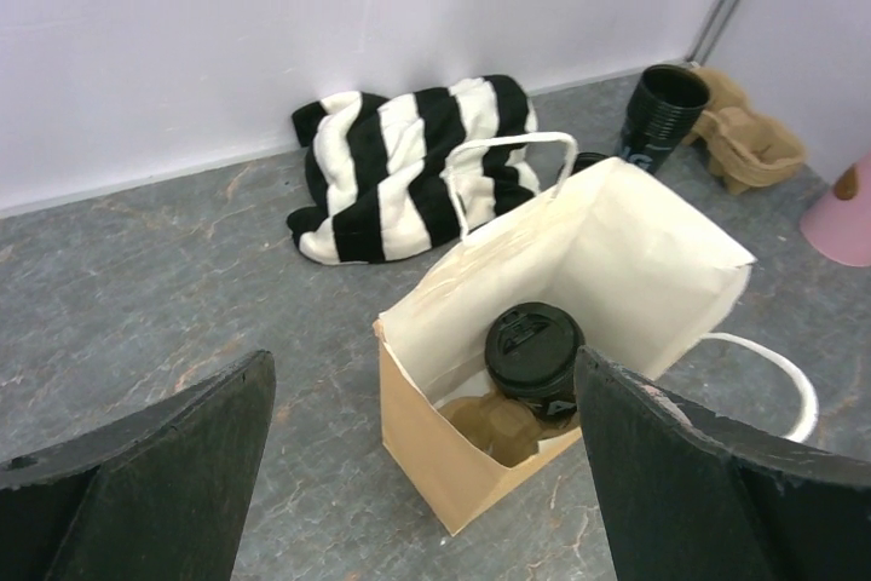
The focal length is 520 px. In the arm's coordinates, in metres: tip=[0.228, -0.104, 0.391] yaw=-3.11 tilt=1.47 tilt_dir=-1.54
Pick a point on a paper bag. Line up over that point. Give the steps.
Paper bag: at (607, 251)
Where the gripper would land: (403, 549)
Error right in the picture: about 0.156 m
Error up in the picture: about 0.190 m
Picture right, in the arm's axes = (cos(yaw), sin(yaw)) = (cos(-3.11), sin(-3.11)) = (-1.000, -0.032)
Picture up, in the arm's axes = (-sin(yaw), cos(yaw)) = (0.032, -1.000)
Move = error right * picture right + error up * picture up = 0.156 * (-1.000, -0.032) + 0.190 * (0.032, -1.000) = (-0.150, -0.195) m
Target = tip + move = (0.228, -0.104) + (-0.150, -0.195) = (0.078, -0.299) m
Distance to move = sqrt((-0.150)^2 + (-0.195)^2) = 0.246 m
Lined up to begin with (within 0.02 m)? 0.246 >= 0.02, so no
